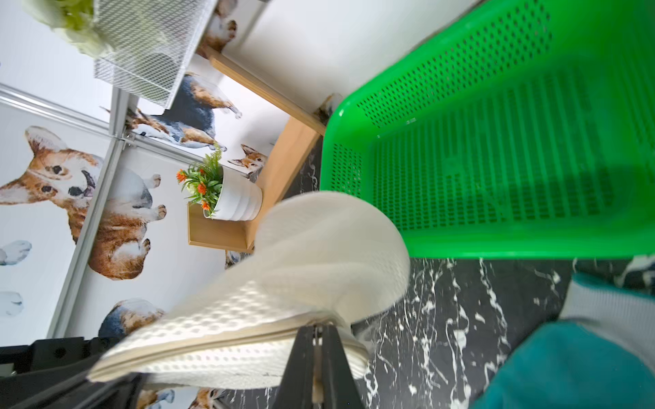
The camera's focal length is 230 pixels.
The point at 496,321 sits 27.0cm from the camera.
The depth of the point at 166,106 is 43.0cm.
The point at 127,183 sits 70.0cm from the camera.
The point at 497,293 is at a depth of 27.6cm.
